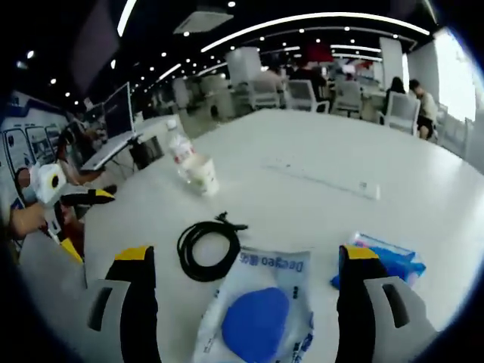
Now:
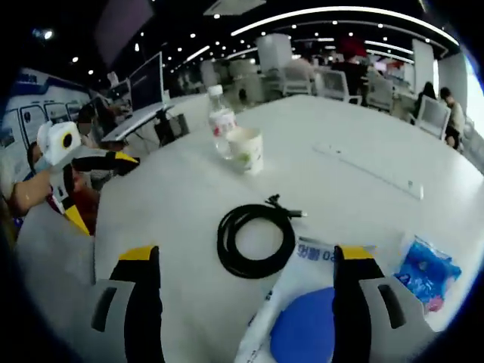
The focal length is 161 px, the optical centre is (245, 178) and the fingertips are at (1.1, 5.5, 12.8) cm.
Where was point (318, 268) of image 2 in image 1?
[258, 271]
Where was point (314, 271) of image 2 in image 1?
[255, 274]
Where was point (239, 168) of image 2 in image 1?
[197, 190]
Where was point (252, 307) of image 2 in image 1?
[204, 303]
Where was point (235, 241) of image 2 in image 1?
[192, 252]
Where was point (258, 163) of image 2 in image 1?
[212, 185]
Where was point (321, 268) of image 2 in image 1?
[260, 271]
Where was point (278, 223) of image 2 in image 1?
[227, 236]
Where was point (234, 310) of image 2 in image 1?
[191, 307]
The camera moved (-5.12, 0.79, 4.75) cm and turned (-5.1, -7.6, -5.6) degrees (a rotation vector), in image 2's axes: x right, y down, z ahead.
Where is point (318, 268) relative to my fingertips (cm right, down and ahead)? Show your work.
Match in image 1: (258, 271)
Lens distortion: too large to triangulate
Depth ≈ 14.9 cm
Right of the camera ≈ 8.3 cm
Down from the camera ≈ 10.2 cm
Offset = (right, down, depth) - fingertips = (8.3, 10.2, 14.9) - (1.1, 5.5, 12.8) = (7.2, 4.7, 2.1) cm
Between the fingers? no
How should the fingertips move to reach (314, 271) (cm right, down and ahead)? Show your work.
Match in image 1: (255, 274)
Lens distortion: too large to triangulate
Depth ≈ 14.6 cm
Right of the camera ≈ 7.8 cm
Down from the camera ≈ 10.5 cm
Offset = (right, down, depth) - fingertips = (7.8, 10.5, 14.6) - (1.1, 5.5, 12.8) = (6.7, 5.0, 1.8) cm
Between the fingers? no
